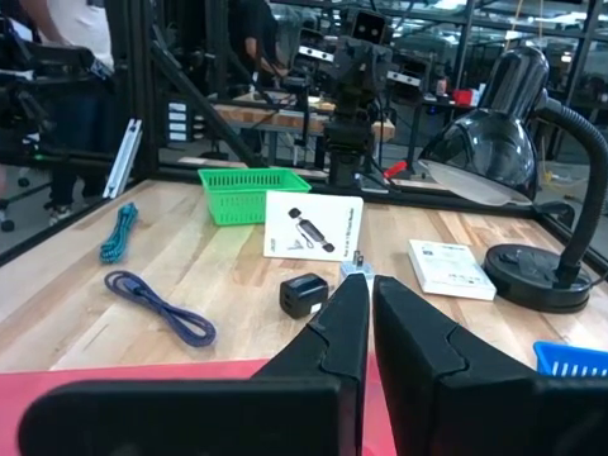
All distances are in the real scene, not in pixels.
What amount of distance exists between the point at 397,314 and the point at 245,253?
459 millimetres

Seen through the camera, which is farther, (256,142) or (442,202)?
(256,142)

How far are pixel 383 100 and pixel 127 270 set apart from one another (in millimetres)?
390

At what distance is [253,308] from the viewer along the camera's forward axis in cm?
42.1

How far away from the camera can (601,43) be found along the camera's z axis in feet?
13.084

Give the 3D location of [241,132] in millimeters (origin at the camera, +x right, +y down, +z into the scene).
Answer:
(-250, -388, 1700)

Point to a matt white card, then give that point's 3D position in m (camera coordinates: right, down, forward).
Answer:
(310, 227), at (0.010, -0.001, 0.508)

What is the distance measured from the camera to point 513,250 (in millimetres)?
524

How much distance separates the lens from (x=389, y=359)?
0.283 feet

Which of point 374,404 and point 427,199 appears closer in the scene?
point 374,404

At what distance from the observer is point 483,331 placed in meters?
0.405

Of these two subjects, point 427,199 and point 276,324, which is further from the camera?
point 427,199

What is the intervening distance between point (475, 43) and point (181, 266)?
4781mm

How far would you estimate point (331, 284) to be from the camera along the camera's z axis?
1.557 feet

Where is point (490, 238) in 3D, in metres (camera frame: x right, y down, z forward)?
(0.298, 0.017, 0.636)

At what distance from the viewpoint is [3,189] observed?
2.977 metres

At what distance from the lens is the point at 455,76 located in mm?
4405

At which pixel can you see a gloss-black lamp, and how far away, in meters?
[502,142], 0.395 meters

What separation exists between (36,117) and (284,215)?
0.578 m
